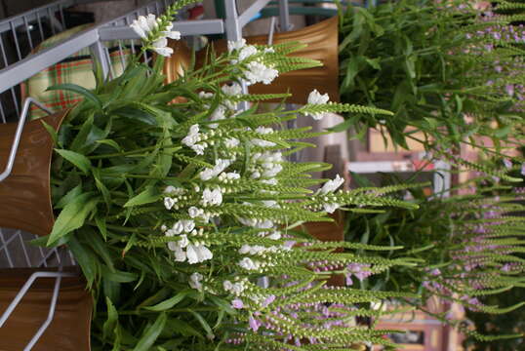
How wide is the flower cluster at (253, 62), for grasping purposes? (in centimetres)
5.4 cm

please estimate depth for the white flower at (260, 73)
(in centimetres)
107.3 cm

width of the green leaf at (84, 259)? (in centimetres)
2.4 cm

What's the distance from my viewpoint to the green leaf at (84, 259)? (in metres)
0.998 m

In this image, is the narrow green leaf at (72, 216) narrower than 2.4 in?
yes

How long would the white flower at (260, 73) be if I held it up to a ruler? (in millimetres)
49 mm

